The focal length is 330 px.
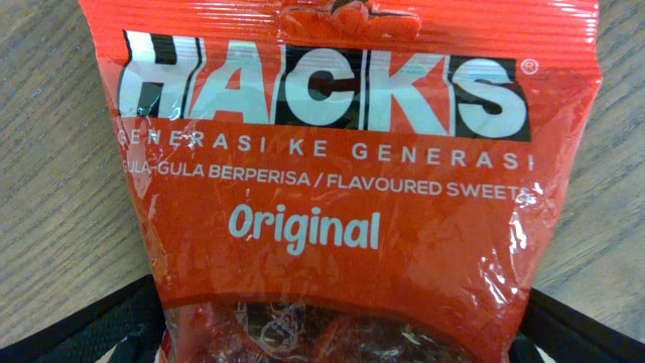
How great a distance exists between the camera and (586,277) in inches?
3.63

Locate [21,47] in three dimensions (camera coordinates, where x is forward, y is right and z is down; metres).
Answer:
(0.098, -0.090, -0.040)

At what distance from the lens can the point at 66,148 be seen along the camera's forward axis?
0.101m

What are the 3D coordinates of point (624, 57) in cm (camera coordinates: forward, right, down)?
(8.2, 7.7, -3.1)

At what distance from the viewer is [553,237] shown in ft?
0.299

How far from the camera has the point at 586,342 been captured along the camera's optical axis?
61 millimetres

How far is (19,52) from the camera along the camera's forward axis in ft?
0.321

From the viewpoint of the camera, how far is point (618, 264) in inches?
3.58

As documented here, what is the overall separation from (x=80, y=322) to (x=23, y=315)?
0.071 metres

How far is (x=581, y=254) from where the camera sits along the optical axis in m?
0.091

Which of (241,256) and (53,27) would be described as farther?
(53,27)

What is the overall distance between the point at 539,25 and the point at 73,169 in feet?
0.447

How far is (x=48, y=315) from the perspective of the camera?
11.2 centimetres

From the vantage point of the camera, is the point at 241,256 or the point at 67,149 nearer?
the point at 241,256

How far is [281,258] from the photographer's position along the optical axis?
6.6 cm

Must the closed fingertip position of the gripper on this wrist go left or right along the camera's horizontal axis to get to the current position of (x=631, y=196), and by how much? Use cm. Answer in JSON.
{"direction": "right", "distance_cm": 8.4}

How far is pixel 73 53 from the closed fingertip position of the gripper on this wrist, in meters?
0.103

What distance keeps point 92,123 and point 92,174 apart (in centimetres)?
1.6

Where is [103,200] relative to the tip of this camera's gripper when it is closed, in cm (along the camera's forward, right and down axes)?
(0.8, -6.8, -2.8)

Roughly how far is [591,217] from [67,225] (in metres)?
0.158

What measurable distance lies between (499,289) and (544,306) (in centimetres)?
2.0

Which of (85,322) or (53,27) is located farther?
(53,27)

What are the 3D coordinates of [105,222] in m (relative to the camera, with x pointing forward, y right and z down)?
(0.104, -0.069, 0.014)

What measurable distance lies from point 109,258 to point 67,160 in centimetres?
3.4
